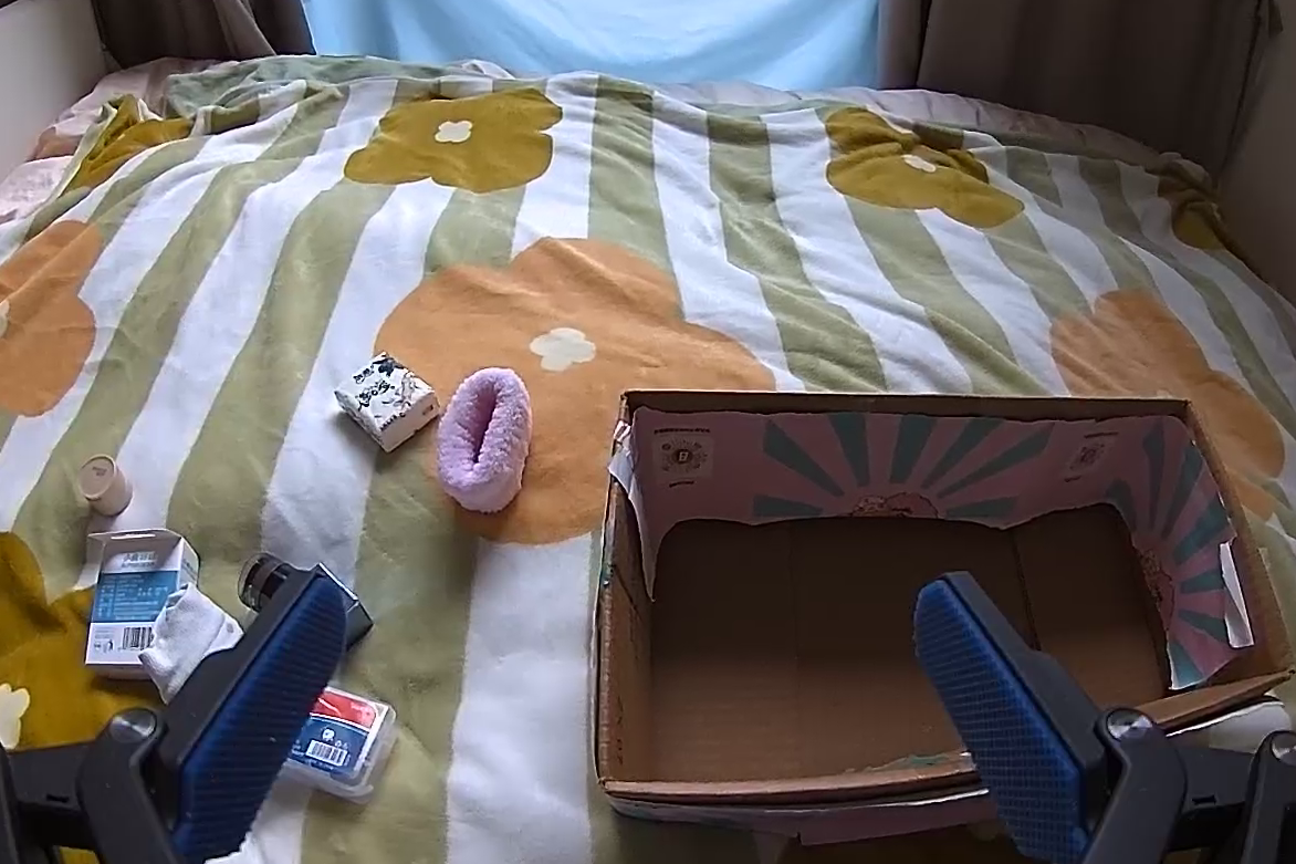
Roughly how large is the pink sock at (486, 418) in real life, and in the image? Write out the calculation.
Physical size ~ 8.2 cm
Endpoints: (472, 510), (494, 367)
Apparent size = sqrt((494 - 472)**2 + (510 - 367)**2) = 145 px
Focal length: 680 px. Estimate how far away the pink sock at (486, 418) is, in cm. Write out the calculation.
Depth = focal length * physical size / apparent size = 680 * 8.2 / 145 = 38.5 cm
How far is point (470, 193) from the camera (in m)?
0.654
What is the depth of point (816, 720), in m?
0.287
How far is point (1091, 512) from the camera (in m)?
0.340
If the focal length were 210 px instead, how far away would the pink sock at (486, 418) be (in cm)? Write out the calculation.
Depth = focal length * physical size / apparent size = 210 * 8.2 / 145 = 11.9 cm
